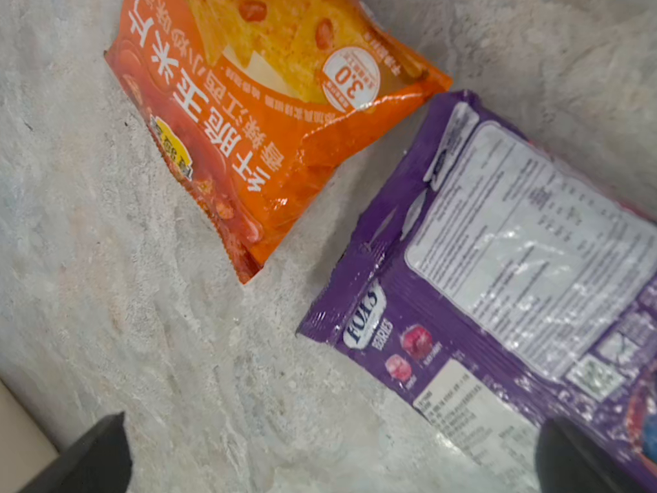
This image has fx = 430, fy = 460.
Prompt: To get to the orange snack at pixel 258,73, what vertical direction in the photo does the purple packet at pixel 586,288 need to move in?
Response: Up.

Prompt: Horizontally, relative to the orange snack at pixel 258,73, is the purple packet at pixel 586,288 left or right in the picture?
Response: Right.

